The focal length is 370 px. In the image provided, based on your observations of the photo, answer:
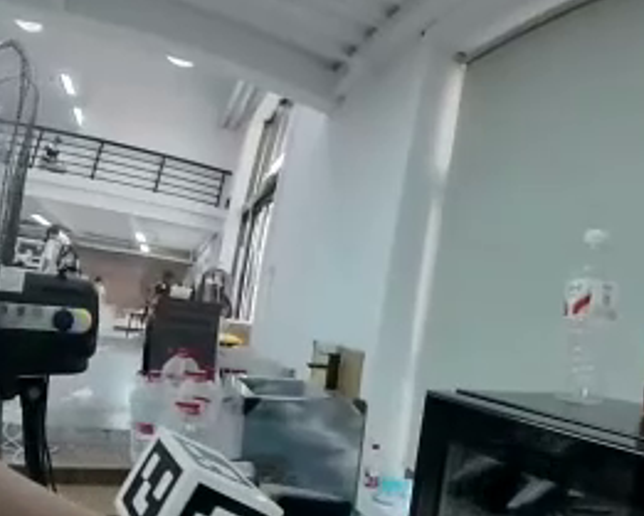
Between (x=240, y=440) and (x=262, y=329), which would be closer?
(x=240, y=440)

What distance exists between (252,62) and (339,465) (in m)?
2.524

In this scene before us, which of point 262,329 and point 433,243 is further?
point 262,329

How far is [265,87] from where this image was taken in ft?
9.089

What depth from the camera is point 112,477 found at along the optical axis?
73.66 inches

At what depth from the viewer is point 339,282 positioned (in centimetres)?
207.8

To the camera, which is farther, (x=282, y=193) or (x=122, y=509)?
(x=282, y=193)

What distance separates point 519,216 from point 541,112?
1.456ft

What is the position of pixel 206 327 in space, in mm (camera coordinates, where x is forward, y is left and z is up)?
(2843, 870, -483)

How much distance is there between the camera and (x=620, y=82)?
3.261ft

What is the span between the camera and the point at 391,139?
6.272ft

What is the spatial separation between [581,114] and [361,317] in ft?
4.132

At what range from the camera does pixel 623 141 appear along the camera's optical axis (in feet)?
3.088

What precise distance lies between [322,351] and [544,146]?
1.350 meters

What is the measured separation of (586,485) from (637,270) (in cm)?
93.7

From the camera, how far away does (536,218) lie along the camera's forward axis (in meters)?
1.204

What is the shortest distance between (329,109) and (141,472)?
2938 millimetres

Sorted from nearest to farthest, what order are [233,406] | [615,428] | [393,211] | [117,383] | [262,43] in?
[615,428] < [233,406] < [393,211] < [262,43] < [117,383]

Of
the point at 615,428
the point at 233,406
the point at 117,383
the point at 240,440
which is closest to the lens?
the point at 615,428

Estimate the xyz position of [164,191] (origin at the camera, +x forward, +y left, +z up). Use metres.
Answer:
(6.139, 2.468, 1.070)

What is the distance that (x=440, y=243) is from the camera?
1690mm

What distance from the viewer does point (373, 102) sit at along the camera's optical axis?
225.7 cm

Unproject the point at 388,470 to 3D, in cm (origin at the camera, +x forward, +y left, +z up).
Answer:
(150.9, -26.0, -95.8)
